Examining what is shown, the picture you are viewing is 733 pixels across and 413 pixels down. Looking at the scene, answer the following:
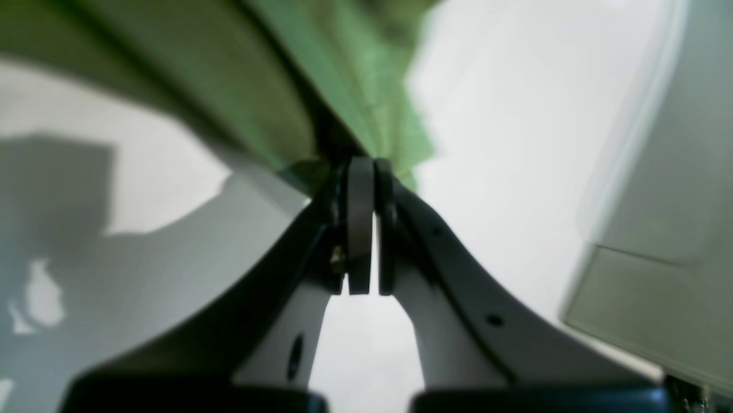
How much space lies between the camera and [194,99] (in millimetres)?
118

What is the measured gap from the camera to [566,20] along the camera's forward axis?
276 millimetres

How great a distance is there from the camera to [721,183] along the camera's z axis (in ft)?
1.026

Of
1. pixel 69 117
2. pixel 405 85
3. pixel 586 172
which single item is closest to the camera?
pixel 69 117

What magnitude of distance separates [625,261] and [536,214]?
0.439 ft

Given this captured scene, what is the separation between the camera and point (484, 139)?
9.61 inches

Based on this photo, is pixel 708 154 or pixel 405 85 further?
pixel 708 154

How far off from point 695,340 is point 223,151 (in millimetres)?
438

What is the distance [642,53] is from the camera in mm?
375

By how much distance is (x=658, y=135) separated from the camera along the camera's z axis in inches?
14.38

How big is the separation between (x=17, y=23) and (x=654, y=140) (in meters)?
0.524

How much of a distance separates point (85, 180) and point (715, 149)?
51.6 centimetres

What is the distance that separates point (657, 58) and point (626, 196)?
17.8 cm

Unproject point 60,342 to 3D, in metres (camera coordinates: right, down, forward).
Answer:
(-0.114, 0.050, 0.114)

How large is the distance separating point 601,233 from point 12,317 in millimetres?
487

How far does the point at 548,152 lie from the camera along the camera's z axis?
1.014ft

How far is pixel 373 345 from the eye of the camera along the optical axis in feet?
0.713

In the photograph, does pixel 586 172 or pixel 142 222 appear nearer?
pixel 142 222

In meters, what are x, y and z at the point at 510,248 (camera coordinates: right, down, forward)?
(0.140, 0.041, 0.307)

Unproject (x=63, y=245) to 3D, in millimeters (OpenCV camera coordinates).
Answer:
(-107, 14, 110)

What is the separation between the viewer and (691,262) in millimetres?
314

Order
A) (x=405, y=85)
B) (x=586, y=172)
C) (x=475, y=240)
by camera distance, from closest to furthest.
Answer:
(x=405, y=85) < (x=475, y=240) < (x=586, y=172)
